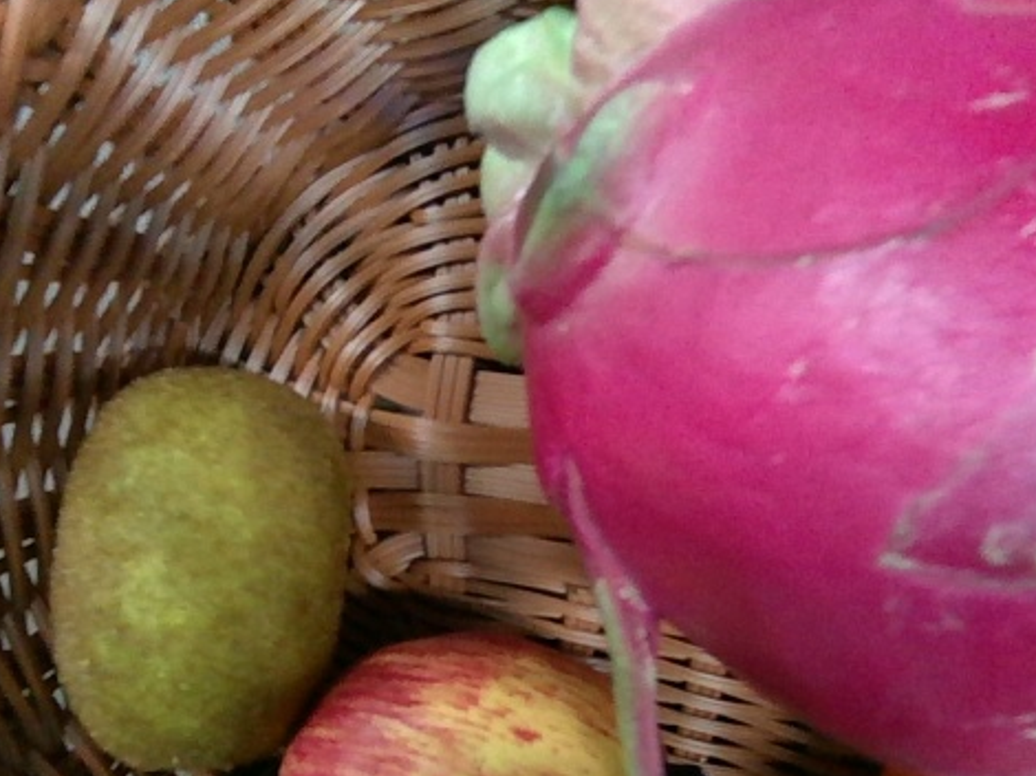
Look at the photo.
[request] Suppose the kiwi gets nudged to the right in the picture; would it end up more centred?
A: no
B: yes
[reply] B
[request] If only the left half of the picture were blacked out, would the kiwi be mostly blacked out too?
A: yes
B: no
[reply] A
